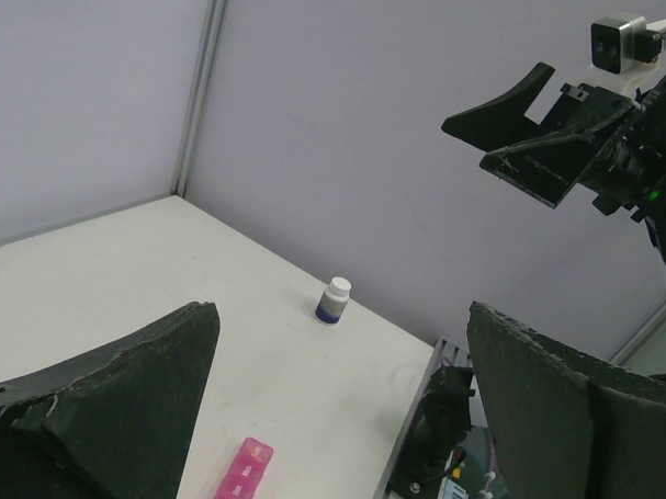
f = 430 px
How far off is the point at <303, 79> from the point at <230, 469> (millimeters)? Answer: Around 714 mm, point to point.
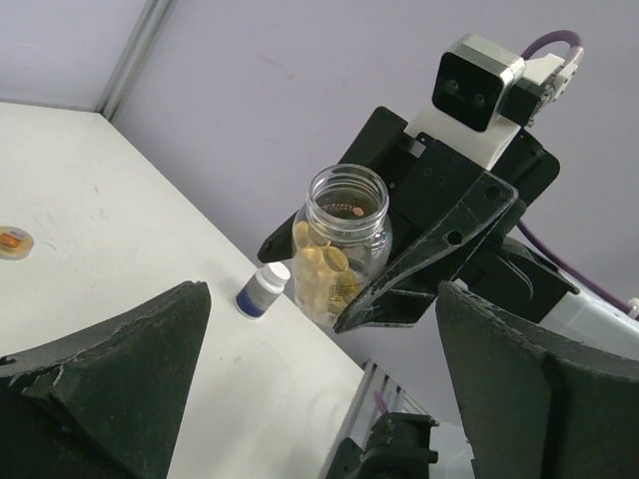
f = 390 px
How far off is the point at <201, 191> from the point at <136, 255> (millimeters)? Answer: Around 261 mm, point to point.
